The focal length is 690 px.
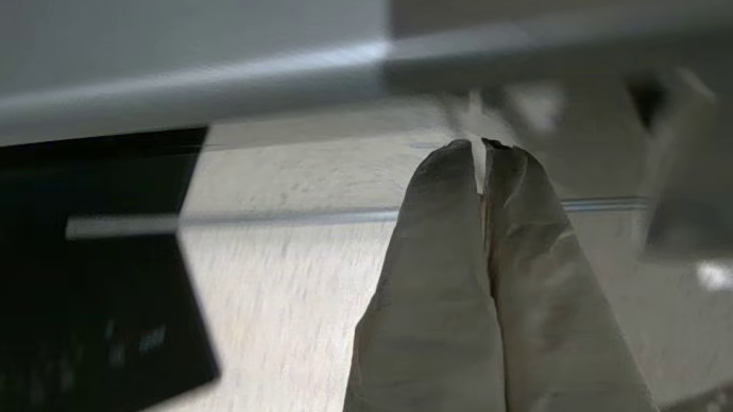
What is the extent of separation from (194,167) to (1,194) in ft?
0.565

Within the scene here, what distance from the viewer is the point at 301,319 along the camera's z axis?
0.404 metres

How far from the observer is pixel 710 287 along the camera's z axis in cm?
31.0

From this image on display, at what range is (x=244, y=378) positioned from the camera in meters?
0.418

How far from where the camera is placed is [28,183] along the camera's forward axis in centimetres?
49.9

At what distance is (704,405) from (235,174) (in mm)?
289

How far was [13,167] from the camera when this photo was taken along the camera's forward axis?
19.51 inches

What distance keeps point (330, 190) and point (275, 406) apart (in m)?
0.132

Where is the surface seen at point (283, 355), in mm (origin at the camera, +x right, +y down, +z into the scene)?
(-49, 88, 408)

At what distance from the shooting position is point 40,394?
486 millimetres

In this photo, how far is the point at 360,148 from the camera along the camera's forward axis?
0.391 meters

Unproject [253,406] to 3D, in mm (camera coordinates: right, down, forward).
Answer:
(-68, 120, 415)

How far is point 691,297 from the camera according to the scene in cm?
31.4

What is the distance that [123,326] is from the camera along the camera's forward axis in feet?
1.501

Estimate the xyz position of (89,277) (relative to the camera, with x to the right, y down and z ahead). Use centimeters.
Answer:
(-18.5, 4.8, 47.0)
